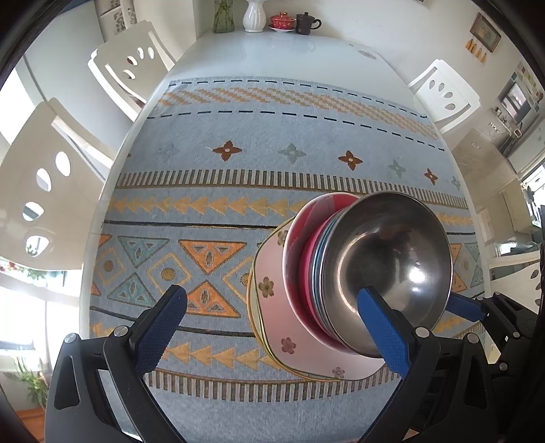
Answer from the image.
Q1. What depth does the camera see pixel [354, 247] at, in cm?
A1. The depth is 15.1 centimeters.

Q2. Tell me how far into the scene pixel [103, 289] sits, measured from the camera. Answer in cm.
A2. Roughly 20.7 centimeters from the viewpoint.

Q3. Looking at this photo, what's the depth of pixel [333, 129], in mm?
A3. I'd estimate 340 millimeters.

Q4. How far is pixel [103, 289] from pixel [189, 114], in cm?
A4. The distance is about 32.9 centimeters.

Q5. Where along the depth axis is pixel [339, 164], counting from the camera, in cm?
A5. That's 30.9 centimeters.

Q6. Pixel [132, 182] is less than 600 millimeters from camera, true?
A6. Yes.

